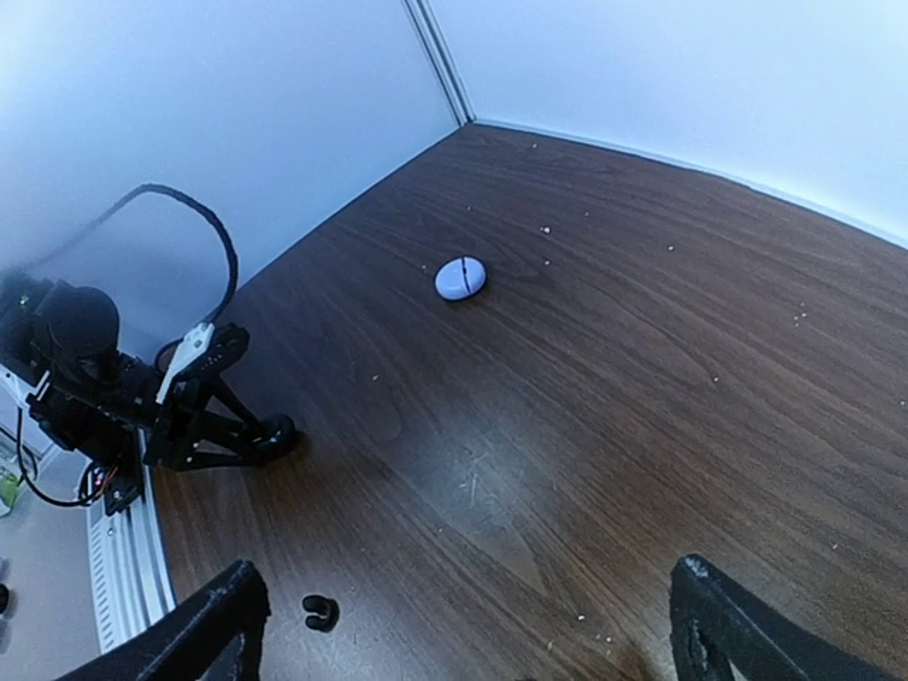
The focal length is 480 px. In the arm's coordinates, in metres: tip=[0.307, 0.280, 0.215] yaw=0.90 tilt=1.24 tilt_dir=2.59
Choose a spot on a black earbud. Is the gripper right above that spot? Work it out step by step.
Black earbud: at (327, 610)
Where the gripper would land: (587, 671)
Gap right in the picture: about -0.178 m
Gap up in the picture: about 0.052 m
Picture right, in the arm's axes = (cos(yaw), sin(yaw)) = (cos(0.90), sin(0.90)) = (0.622, 0.783)
Picture up, in the arm's axes = (-sin(yaw), cos(yaw)) = (-0.783, 0.622)
Move = gap right * picture right + gap up * picture up = -0.178 * (0.622, 0.783) + 0.052 * (-0.783, 0.622) = (-0.151, -0.107) m
Target = tip + move = (0.307, 0.280) + (-0.151, -0.107) = (0.156, 0.173) m
Distance to move = sqrt((-0.151)^2 + (-0.107)^2) = 0.185 m
Lined up (within 0.02 m)? 0.185 >= 0.02, so no
